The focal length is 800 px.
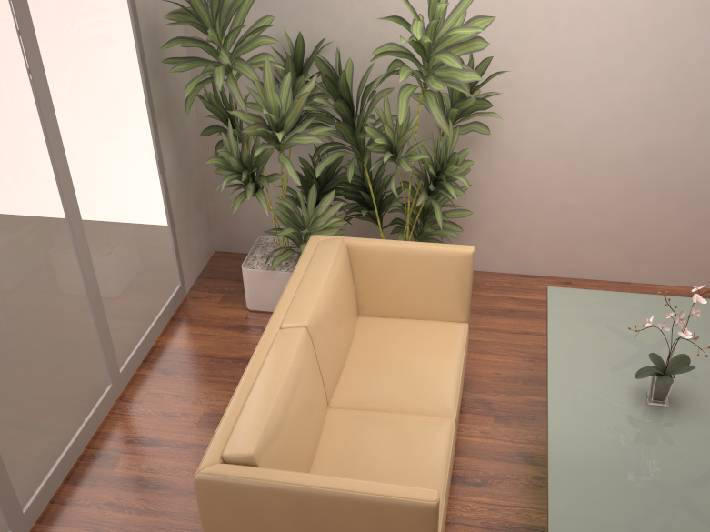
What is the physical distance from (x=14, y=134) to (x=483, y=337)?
2.76 m

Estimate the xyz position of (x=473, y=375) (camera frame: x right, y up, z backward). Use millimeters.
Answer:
(661, -611, -4457)

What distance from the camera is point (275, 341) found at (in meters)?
3.40

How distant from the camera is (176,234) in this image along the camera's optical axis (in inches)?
199

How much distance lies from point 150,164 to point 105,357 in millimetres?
1145

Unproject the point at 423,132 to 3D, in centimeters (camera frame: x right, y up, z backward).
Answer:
(42, 81, -500)

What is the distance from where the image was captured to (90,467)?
390 centimetres

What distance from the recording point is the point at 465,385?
4.38 m

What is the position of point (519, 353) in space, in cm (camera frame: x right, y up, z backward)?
(95, -51, -462)

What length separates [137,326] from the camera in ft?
14.9

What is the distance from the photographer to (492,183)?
508 centimetres

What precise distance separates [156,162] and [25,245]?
53.9 inches

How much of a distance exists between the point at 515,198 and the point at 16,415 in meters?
3.17

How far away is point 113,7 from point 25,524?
251 centimetres

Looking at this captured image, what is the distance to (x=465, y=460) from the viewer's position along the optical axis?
12.7 feet

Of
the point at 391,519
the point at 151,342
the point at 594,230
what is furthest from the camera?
the point at 594,230

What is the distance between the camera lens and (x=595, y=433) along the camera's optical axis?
322cm

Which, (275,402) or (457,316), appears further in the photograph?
(457,316)

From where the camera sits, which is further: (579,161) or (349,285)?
(579,161)

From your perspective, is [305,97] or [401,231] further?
[401,231]

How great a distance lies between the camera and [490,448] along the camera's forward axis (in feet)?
13.0

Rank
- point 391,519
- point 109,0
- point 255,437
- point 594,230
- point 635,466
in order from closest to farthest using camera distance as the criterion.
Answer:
point 391,519 → point 255,437 → point 635,466 → point 109,0 → point 594,230

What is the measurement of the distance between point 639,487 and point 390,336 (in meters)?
1.51
